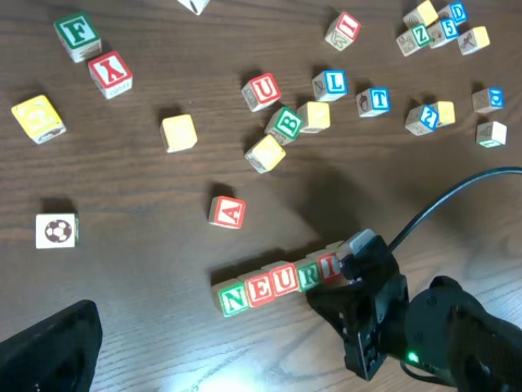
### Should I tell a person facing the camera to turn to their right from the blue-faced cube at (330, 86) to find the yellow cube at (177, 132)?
Yes

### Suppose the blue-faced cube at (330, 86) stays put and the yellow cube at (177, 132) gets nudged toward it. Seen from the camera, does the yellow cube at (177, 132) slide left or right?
Right

